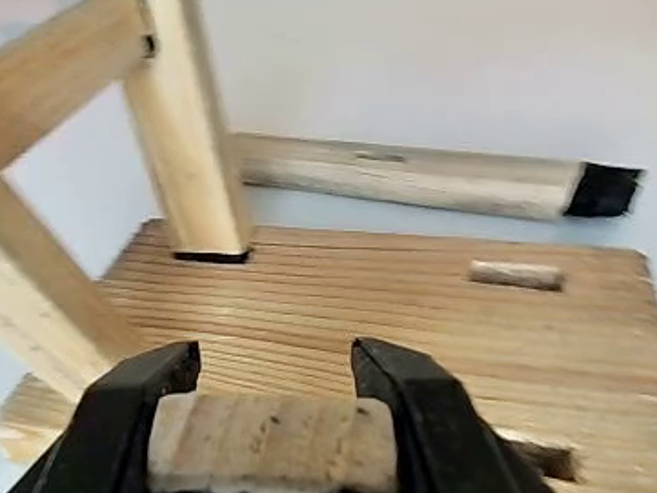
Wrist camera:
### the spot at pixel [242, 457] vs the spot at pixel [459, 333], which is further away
spot at pixel [459, 333]

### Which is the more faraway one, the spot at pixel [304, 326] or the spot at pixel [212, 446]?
spot at pixel [304, 326]

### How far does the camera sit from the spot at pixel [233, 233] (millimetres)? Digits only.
244

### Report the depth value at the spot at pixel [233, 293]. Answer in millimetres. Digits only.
230

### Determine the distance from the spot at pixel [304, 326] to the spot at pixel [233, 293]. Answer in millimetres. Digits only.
37

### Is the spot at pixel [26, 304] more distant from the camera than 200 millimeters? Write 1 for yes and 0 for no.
0

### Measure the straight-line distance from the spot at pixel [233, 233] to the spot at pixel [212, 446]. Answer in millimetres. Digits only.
183

